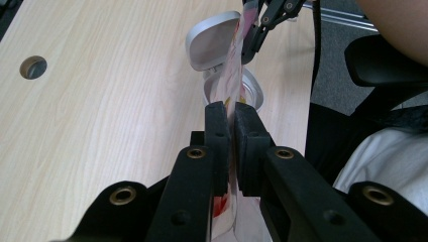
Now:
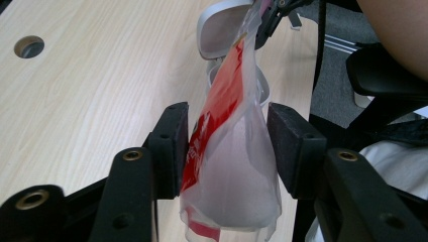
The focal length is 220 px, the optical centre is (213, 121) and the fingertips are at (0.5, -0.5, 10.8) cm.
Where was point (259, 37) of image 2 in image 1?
[246, 54]
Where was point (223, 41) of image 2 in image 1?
[216, 49]
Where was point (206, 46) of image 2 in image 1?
[198, 59]
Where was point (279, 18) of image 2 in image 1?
[265, 33]
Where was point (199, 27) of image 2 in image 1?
[187, 44]
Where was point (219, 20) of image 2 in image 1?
[207, 36]
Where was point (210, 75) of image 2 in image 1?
[204, 86]
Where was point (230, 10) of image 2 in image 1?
[216, 26]
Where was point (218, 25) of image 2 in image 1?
[207, 39]
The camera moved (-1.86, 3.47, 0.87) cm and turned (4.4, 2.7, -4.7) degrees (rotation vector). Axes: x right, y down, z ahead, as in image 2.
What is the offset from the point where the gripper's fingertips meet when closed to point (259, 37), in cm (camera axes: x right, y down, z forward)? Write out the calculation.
Match in image 1: (246, 54)
Lens distortion: small
Without the rotation = (246, 54) rotated by (-4.4, -2.7, 4.7) degrees = (239, 75)
Parallax in y = 75 − 37 = 38 px
Pixels from centre = 75 − 121 = -46 px
Depth = (focal length × move down − pixels from centre × move ahead) / parallax = (220 × 3.47 − (-46) × 0.87) / 38 = (763.4 − (-40.02)) / 38 = 803.42 / 38 = 21.1 cm
Right of the camera = (x − centre x) × depth / focal length = (259 − 213) × 21.1 / 220 = 4.4 cm
Down from the camera = (y − centre y) × depth / focal length = (37 − 121) × 21.1 / 220 = -8.1 cm
Offset = (right, down, depth) − fingertips = (4.4, -8.1, 21.1) − (0.5, -0.5, 10.8) = (3.9, -7.6, 10.3) cm
Would closing now pinch that exact spot? no
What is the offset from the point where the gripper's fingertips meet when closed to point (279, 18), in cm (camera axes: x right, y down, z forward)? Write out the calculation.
Match in image 1: (265, 33)
Lens distortion: small
Without the rotation = (265, 33) rotated by (-4.4, -2.7, 4.7) degrees = (259, 57)
Parallax in y = 57 − 18 = 39 px
Pixels from centre = 57 − 121 = -64 px
Depth = (focal length × move down − pixels from centre × move ahead) / parallax = (220 × 3.47 − (-64) × 0.87) / 39 = (763.4 − (-55.68)) / 39 = 819.08 / 39 = 21.0 cm
Right of the camera = (x − centre x) × depth / focal length = (279 − 213) × 21.0 / 220 = 6.3 cm
Down from the camera = (y − centre y) × depth / focal length = (18 − 121) × 21.0 / 220 = -9.8 cm
Offset = (right, down, depth) − fingertips = (6.3, -9.8, 21.0) − (0.5, -0.5, 10.8) = (5.8, -9.3, 10.2) cm
Would closing now pinch that exact spot? no
